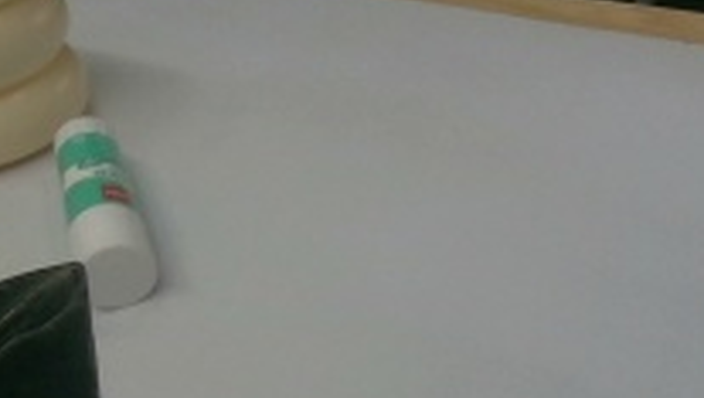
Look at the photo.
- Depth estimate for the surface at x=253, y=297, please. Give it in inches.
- It's roughly 9.7 in from the lens.
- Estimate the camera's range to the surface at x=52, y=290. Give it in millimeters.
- The depth is 78 mm.
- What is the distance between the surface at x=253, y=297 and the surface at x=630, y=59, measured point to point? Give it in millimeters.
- Approximately 239 mm.
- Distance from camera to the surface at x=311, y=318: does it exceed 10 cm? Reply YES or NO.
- YES
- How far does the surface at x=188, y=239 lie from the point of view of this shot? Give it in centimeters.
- Roughly 27.5 cm from the viewpoint.
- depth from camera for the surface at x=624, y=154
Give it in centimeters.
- It's 30.1 cm away.
